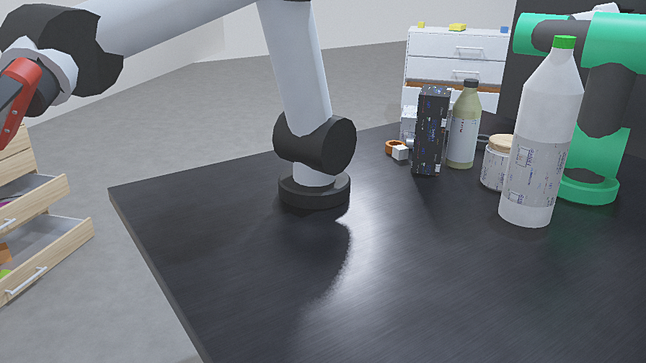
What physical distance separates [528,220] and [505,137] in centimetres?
20.0

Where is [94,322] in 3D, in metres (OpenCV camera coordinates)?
(-0.722, 0.445, 1.457)

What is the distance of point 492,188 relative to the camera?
0.918m

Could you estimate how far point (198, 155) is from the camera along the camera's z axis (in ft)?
8.869

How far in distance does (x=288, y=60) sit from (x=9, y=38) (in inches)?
14.30

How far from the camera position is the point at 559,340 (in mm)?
558

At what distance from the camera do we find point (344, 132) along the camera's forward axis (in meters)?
0.816

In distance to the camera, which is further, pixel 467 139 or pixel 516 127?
pixel 467 139

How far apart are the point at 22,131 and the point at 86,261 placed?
545 mm

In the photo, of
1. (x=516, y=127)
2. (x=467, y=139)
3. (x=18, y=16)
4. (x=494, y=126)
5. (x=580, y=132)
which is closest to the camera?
(x=18, y=16)

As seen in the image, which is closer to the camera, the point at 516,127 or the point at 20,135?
the point at 516,127

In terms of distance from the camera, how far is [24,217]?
163.4 centimetres

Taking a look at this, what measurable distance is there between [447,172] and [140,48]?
0.657m

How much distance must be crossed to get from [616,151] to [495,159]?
20.1 cm

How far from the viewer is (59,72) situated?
54.6cm

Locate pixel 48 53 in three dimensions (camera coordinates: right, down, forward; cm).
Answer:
(-31.8, -14.8, 53.5)

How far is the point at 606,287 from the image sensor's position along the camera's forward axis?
650 millimetres

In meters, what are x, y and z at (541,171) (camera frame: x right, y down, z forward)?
(0.355, -0.017, 0.749)

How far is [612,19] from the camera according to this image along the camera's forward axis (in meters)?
0.778

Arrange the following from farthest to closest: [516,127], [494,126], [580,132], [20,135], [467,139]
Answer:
1. [20,135]
2. [494,126]
3. [467,139]
4. [580,132]
5. [516,127]

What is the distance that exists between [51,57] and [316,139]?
0.398 metres

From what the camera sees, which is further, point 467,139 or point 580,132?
point 467,139

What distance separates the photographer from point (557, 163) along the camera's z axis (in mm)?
745
